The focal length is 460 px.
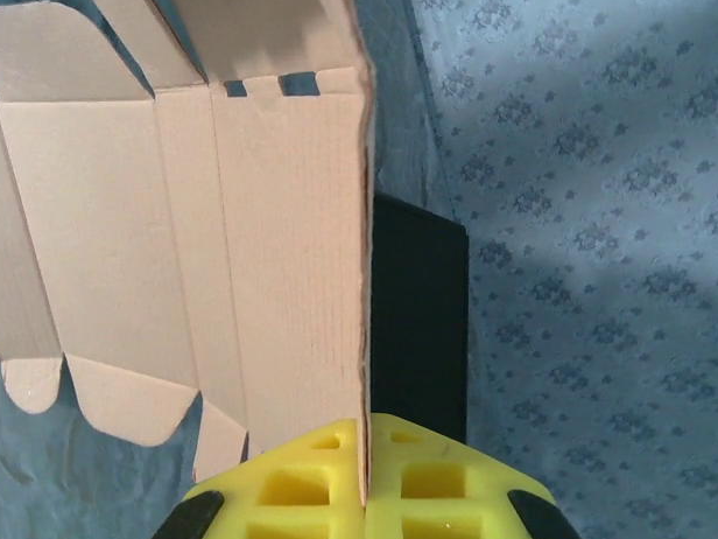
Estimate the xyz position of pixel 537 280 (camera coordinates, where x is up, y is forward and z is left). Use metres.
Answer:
(-0.014, 0.587, -0.231)

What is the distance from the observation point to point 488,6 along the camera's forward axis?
545 millimetres

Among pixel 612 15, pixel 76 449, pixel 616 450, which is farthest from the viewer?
pixel 616 450

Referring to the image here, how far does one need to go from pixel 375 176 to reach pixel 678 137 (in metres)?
0.311

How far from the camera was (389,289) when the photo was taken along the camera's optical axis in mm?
415

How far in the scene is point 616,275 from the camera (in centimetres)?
52.3

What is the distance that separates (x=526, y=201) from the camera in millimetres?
573

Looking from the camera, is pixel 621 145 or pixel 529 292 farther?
pixel 529 292

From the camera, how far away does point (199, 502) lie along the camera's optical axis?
0.202 feet

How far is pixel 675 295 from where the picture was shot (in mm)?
488

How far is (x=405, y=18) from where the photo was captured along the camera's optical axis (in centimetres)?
58.7

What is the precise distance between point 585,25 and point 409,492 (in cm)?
55.9

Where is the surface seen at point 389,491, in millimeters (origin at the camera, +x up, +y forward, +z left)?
(-32, 64, -4)

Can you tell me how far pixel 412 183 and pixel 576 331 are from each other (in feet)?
0.911

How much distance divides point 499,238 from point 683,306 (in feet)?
0.719

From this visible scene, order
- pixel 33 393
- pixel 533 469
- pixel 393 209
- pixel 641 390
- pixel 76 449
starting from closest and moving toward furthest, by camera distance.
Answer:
pixel 33 393 < pixel 76 449 < pixel 393 209 < pixel 641 390 < pixel 533 469

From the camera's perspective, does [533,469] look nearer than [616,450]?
No

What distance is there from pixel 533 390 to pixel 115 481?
0.520m

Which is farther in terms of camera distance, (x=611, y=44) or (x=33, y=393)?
(x=611, y=44)

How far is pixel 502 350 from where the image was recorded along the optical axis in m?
0.646

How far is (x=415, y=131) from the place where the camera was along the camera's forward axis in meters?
0.577

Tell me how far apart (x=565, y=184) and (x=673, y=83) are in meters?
0.140

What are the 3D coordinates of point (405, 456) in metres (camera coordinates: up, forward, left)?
(-0.030, 0.073, -0.007)
